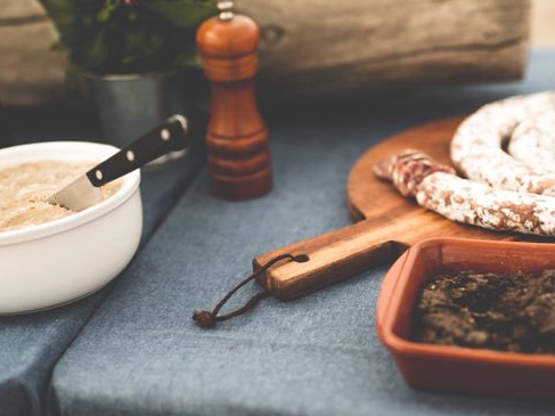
How far off is the metal flower pot at column 135, row 105 from whoever took this picture? Answer in a sentence.
Answer:
The metal flower pot at column 135, row 105 is at a depth of 95.4cm.
How far away does the cutting board handle at column 337, row 254 sit from the point where this was shot? Answer in a sentence.
Answer:
The distance from the camera to the cutting board handle at column 337, row 254 is 79.1cm.
I want to know how far the knife at column 123, row 163 is from the camera. Answer in a sentence.
Answer:
The distance between the lens and the knife at column 123, row 163 is 73.4cm.
Who's farther from the camera here, the wooden pepper mill at column 234, row 106 or the spot at column 129, row 312? Answer in a sentence.
Answer:
As for the wooden pepper mill at column 234, row 106 and the spot at column 129, row 312, the farther away is the wooden pepper mill at column 234, row 106.
